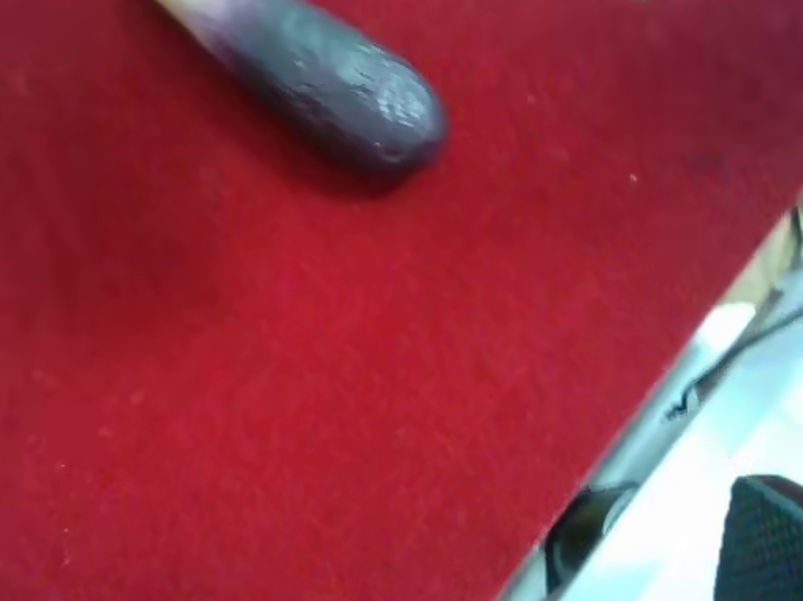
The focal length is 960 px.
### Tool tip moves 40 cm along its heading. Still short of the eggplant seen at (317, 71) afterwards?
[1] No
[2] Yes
1

